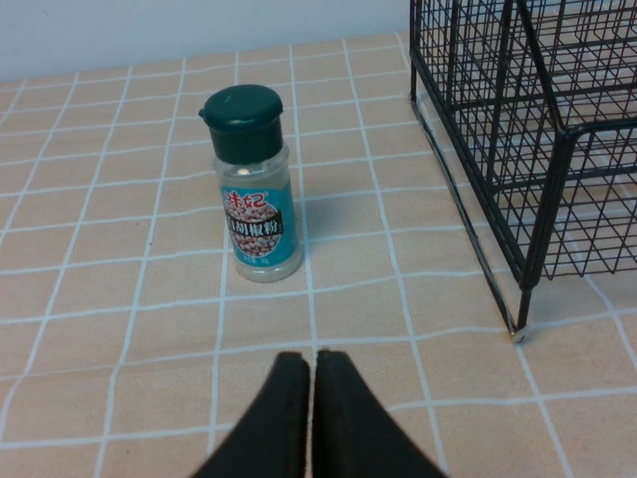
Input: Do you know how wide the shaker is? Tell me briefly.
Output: 1.4 in
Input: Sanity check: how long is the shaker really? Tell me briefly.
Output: Approximately 4.2 in.
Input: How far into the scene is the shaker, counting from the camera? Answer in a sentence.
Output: The shaker sits about 11.2 in away.
